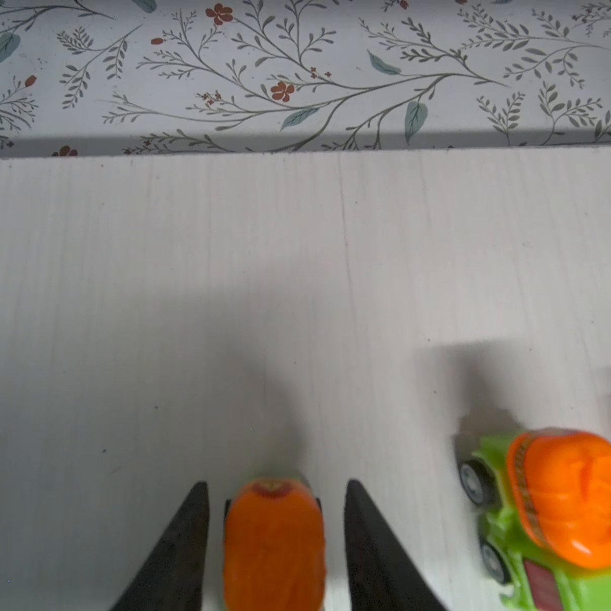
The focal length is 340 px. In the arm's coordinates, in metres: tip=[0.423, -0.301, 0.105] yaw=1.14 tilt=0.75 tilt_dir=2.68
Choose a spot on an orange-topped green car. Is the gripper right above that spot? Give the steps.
Orange-topped green car: pixel (273, 545)
Where the gripper would land: (273, 504)
Offset right in the picture ≈ -0.001 m
Offset up in the picture ≈ -0.006 m
Picture right, in the arm's axes = (cos(yaw), sin(yaw)) = (cos(1.14), sin(1.14)) = (0.418, 0.909)
Picture up, in the arm's axes = (-sin(yaw), cos(yaw)) = (-0.909, 0.418)
Move = offset right × picture right + offset up × picture up = -0.001 × (0.418, 0.909) + (-0.006) × (-0.909, 0.418) = (0.005, -0.003) m
New position = tip + move = (0.423, -0.301) + (0.005, -0.003) = (0.428, -0.304) m
Length of the move = √(0.005² + (-0.003)²) = 0.006 m
Lined up (within 0.02 m)? 0.006 < 0.02, so yes
